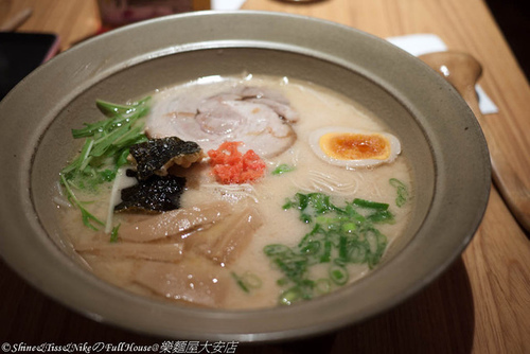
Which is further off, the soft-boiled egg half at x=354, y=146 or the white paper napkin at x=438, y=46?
I think the white paper napkin.
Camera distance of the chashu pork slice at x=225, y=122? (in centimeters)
About 38.5 cm.
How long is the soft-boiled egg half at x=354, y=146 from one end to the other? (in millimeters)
Somewhere around 51 mm.
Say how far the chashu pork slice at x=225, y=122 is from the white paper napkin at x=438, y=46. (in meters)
Around 0.174 m, point to point.
